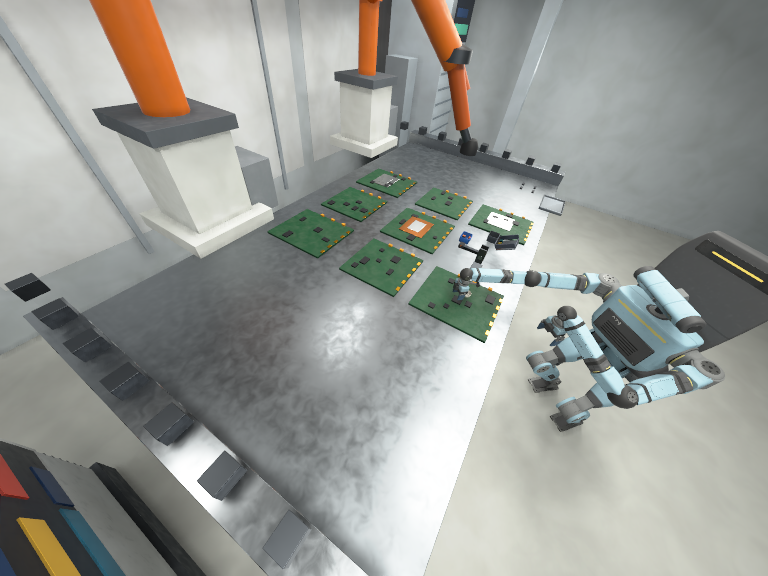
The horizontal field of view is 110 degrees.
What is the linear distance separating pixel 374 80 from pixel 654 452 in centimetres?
410.1

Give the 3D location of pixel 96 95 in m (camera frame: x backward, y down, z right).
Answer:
(-1.955, -1.386, -2.070)

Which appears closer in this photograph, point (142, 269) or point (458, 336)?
point (458, 336)

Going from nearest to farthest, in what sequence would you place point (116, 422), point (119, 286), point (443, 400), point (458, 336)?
point (443, 400) → point (458, 336) → point (116, 422) → point (119, 286)

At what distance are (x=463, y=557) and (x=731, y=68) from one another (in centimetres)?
580.9

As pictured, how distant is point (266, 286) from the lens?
1.711 m

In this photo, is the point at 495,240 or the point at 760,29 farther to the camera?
the point at 760,29

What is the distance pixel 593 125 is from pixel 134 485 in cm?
647.8

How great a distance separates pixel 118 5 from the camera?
121.3 centimetres

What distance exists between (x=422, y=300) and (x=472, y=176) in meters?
2.181

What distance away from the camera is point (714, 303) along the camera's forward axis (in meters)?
1.244

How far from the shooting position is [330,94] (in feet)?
12.390

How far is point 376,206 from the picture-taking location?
2.484 metres

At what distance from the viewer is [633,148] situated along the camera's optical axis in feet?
13.340

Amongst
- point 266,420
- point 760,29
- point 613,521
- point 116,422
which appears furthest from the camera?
point 760,29

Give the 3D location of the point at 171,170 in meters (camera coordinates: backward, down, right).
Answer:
(-1.553, -0.672, -1.216)

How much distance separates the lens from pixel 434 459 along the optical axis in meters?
1.126

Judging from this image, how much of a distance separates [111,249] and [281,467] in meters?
2.657

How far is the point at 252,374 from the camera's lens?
51.53 inches

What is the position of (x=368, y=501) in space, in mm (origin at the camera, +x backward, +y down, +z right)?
(-1011, 795, -58)

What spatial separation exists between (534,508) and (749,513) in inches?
58.62

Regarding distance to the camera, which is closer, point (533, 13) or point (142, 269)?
point (142, 269)

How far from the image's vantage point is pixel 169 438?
957 mm
